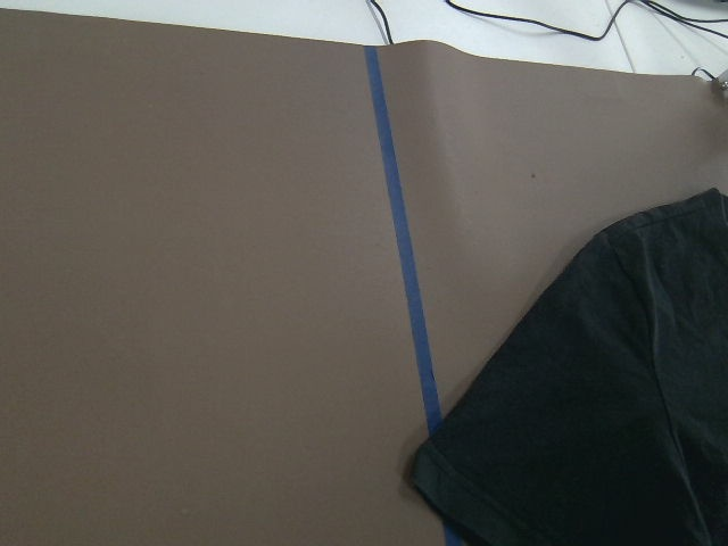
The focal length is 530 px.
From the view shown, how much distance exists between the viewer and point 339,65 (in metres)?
0.402

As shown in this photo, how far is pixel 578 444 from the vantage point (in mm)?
341

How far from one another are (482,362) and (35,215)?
0.283 m

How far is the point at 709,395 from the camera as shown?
0.382 meters

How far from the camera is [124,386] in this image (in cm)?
28.0

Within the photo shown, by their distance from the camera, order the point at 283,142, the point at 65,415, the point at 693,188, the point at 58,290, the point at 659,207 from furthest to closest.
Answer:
the point at 693,188
the point at 659,207
the point at 283,142
the point at 58,290
the point at 65,415

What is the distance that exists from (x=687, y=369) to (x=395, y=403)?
228 millimetres

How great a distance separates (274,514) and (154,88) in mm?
276

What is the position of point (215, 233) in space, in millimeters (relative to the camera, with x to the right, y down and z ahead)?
(-92, -26, 325)

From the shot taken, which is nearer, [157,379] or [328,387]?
[157,379]

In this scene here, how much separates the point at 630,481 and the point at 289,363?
0.763 feet

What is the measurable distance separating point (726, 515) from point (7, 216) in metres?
0.482

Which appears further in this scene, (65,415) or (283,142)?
(283,142)

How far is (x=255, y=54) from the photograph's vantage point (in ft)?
1.258

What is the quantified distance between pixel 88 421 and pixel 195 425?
52mm

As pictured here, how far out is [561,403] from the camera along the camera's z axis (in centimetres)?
34.9

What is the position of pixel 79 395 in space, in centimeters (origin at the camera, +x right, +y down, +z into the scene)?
(-14.7, 6.1, 27.2)

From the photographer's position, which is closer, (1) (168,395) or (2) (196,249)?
(1) (168,395)

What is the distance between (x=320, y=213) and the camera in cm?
35.1

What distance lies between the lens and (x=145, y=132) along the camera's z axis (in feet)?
1.105

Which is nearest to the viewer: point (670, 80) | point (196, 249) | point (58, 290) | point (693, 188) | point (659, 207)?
point (58, 290)

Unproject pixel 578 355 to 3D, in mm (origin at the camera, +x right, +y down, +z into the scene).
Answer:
(148, 55, 366)

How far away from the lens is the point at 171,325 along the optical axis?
29.8cm
